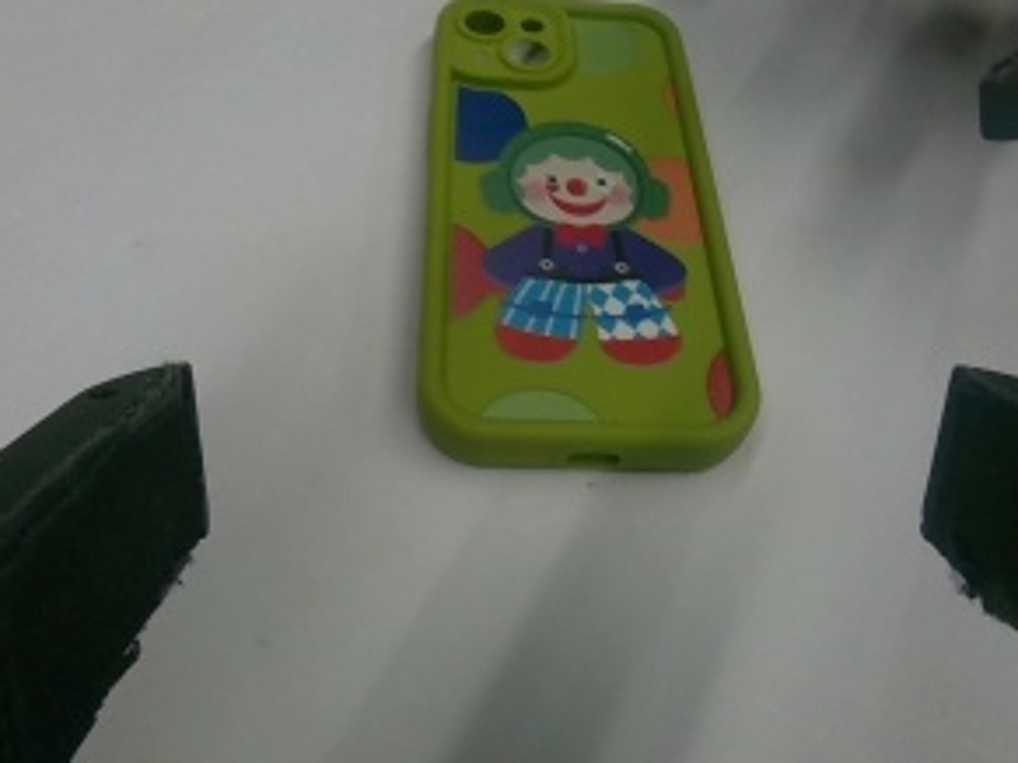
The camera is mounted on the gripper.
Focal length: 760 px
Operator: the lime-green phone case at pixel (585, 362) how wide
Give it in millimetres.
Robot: approx. 73 millimetres
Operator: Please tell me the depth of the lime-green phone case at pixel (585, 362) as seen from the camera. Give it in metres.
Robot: approx. 0.169 metres
